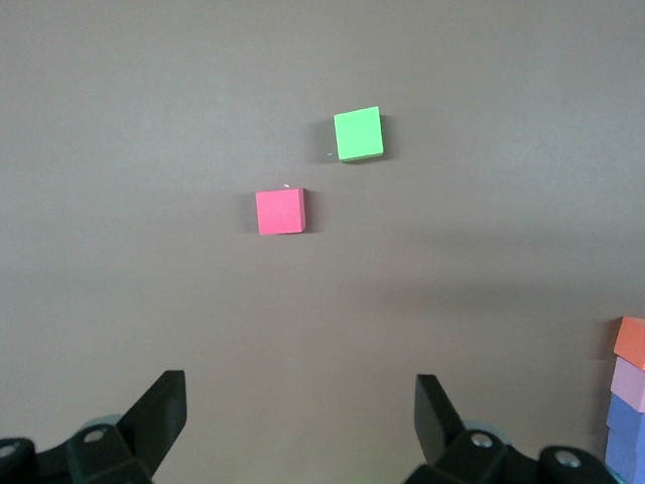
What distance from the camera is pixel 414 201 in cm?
58.4

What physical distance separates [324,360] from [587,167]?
0.49 m

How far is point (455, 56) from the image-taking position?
54.7 cm

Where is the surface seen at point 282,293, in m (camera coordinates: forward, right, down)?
(0.618, -0.068, 0.075)

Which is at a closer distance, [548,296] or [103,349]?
[548,296]

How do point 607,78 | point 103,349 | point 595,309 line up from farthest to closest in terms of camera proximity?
point 103,349
point 595,309
point 607,78

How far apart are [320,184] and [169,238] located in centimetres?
25.3

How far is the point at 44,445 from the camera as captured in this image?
68.6cm

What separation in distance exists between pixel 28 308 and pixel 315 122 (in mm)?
564

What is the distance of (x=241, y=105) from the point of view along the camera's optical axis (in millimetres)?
574

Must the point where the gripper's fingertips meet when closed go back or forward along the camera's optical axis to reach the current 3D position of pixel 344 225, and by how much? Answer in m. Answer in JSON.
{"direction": "forward", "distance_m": 0.431}

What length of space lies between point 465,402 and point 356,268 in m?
0.28

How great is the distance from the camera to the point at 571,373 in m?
0.61

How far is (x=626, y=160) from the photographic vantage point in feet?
1.83

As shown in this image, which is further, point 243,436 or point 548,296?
point 243,436

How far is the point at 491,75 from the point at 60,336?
0.79 m

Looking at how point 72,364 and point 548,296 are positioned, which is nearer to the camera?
point 548,296

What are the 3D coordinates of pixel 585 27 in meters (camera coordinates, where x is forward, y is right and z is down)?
(0.532, 0.356, -0.300)

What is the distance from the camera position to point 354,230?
596mm

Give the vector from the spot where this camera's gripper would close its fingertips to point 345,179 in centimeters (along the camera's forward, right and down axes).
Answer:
(42.0, 3.9, -16.1)

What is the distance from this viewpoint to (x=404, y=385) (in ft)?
2.08

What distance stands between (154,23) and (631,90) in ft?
2.24

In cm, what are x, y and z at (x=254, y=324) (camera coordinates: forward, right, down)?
(62.9, -11.5, 12.5)

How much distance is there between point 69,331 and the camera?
649mm

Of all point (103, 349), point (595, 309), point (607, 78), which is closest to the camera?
point (607, 78)

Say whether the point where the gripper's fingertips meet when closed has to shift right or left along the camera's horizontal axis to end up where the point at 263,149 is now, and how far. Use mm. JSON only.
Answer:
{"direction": "left", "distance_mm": 82}

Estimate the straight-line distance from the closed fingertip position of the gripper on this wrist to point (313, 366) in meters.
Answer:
0.49
